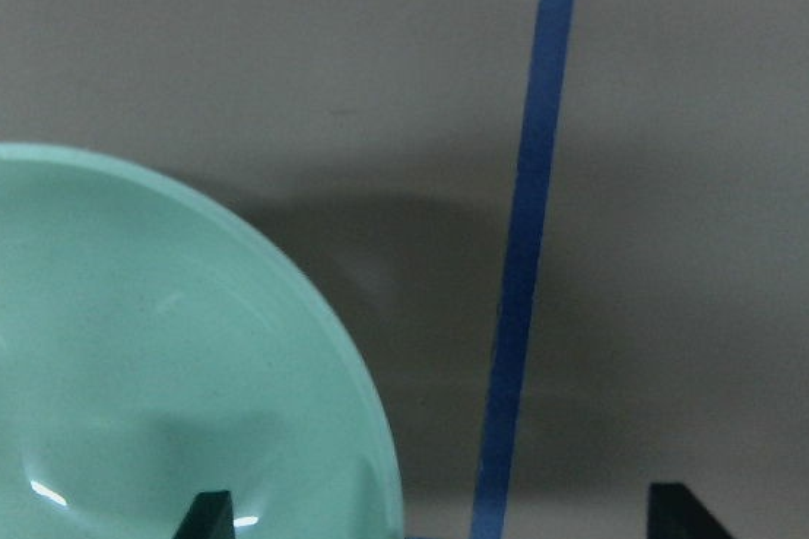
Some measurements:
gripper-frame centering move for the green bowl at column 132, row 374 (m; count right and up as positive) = [-0.084, 0.021]
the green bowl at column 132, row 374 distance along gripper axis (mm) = 35
